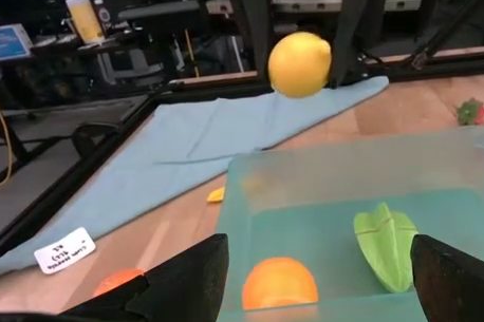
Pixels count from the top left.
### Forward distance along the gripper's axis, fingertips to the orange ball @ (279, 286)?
Still 9.1 centimeters.

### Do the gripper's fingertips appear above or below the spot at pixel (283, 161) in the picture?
The gripper's fingertips appear below the spot at pixel (283, 161) in the picture.

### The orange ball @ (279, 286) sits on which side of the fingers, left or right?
For the orange ball @ (279, 286), it's left.

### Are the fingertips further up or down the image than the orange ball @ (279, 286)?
In the image, the fingertips appear further up.

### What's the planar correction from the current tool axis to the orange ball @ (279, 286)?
It's 1.8 centimeters left and 7.9 centimeters down.

